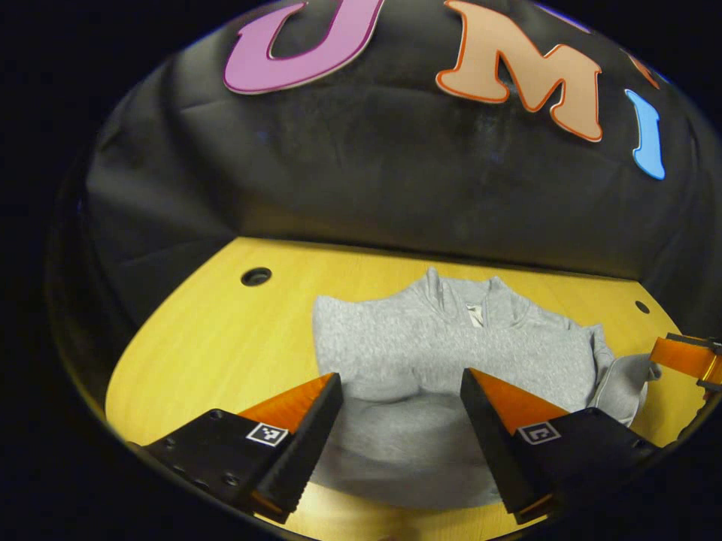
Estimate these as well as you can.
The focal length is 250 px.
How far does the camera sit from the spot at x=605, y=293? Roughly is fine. The depth at the spot at x=605, y=293 is 30 cm.
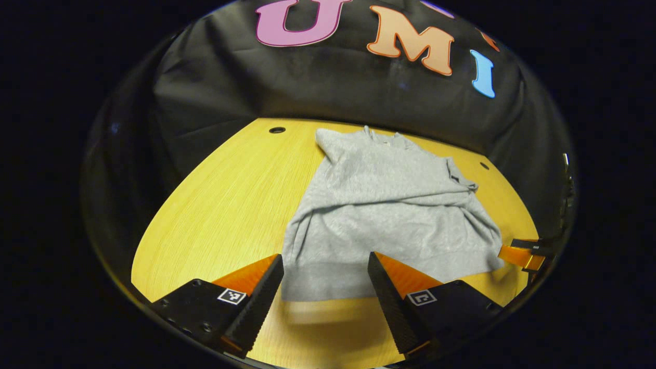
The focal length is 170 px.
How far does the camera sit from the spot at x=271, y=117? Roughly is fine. The depth at the spot at x=271, y=117 is 56 cm.
